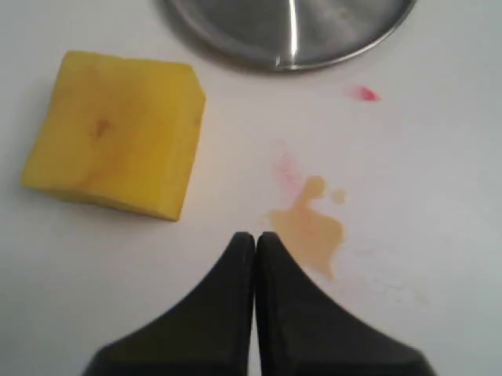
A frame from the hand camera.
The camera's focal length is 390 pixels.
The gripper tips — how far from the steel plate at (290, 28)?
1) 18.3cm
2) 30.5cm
2) 30.5cm
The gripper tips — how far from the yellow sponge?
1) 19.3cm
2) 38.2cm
1) 19.3cm
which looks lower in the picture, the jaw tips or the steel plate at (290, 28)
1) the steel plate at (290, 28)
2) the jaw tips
2) the jaw tips
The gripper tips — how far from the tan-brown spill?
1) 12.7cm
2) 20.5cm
2) 20.5cm
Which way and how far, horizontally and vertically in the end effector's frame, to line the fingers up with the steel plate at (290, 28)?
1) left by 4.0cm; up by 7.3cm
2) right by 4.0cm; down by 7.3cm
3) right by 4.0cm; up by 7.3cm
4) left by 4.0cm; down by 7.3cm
3) right by 4.0cm; up by 7.3cm
